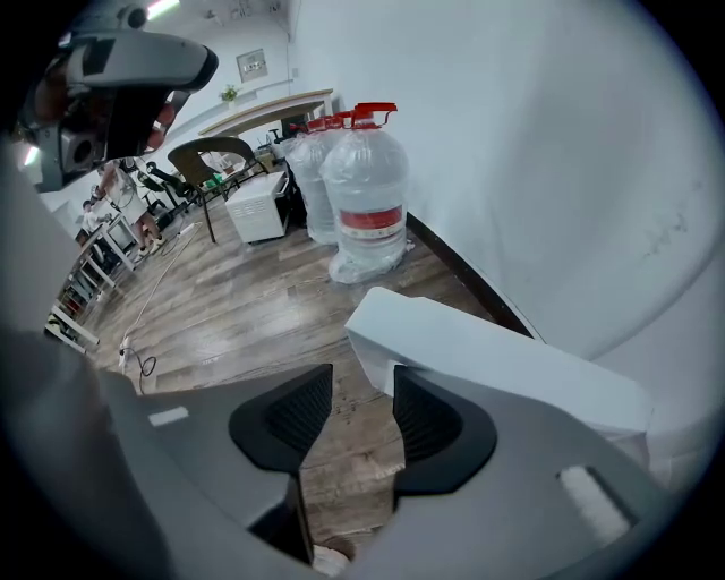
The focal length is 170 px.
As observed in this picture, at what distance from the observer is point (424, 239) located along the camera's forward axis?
2.358 feet

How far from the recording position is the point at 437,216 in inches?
23.38

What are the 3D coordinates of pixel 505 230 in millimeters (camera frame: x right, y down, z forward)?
(367, -138, 356)

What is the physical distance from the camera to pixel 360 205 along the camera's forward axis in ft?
1.490

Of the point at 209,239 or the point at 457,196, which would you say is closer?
the point at 457,196

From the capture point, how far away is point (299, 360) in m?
0.463

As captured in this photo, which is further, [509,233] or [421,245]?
[421,245]

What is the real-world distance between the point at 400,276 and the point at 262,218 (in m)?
0.730

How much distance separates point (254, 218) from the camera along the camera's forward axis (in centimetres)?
75.0

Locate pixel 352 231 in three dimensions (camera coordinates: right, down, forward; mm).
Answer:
(-33, -166, 531)

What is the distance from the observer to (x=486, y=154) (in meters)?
0.312

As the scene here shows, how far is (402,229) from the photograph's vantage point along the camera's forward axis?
57.0cm

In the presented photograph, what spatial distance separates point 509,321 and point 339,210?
61.6 centimetres

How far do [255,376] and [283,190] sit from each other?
0.822 m

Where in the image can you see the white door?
(488,356)

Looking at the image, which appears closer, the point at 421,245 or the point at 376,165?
the point at 376,165

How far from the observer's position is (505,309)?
417 mm

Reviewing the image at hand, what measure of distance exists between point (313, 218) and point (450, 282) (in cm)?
61.8
